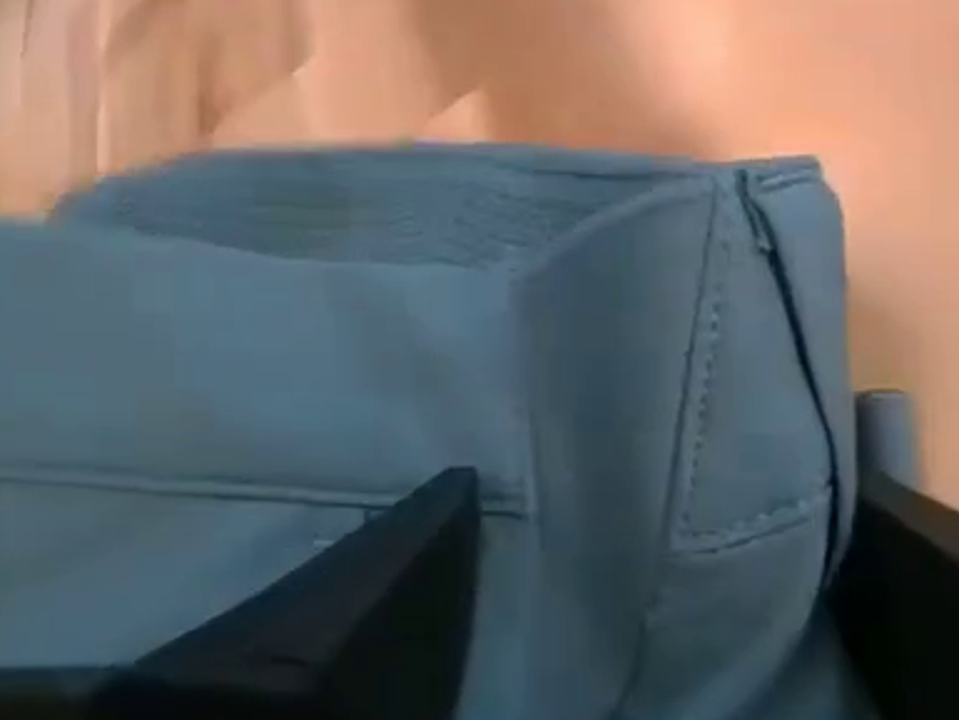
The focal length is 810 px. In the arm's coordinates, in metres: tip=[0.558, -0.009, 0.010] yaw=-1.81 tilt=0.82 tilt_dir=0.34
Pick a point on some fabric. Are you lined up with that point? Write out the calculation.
Fabric: pixel (723, 412)
Going straight down, the gripper lands at: (665, 499)
Gap right in the picture: about 0.011 m
Gap up in the picture: about 0.009 m
Picture right, in the arm's axes = (cos(yaw), sin(yaw)) = (cos(-1.81), sin(-1.81)) = (-0.237, -0.972)
Picture up, in the arm's axes = (-sin(yaw), cos(yaw)) = (0.972, -0.237)
Move = gap right * picture right + gap up * picture up = 0.011 * (-0.237, -0.972) + 0.009 * (0.972, -0.237) = (0.006, -0.013) m
Goal = tip + move = (0.558, -0.009) + (0.006, -0.013) = (0.564, -0.022) m
Distance to move = sqrt(0.006^2 + (-0.013)^2) = 0.014 m
Lined up (within 0.02 m)? 0.014 < 0.02, so yes
